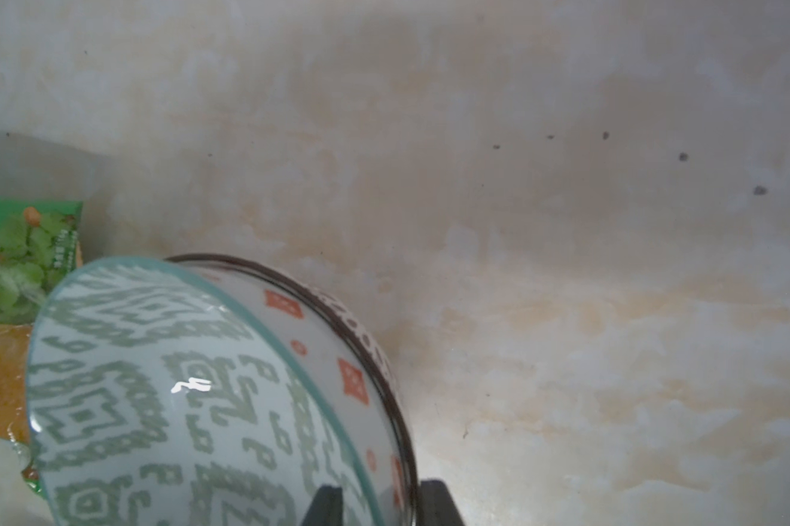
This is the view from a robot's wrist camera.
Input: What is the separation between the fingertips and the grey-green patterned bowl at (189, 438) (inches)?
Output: 2.7 in.
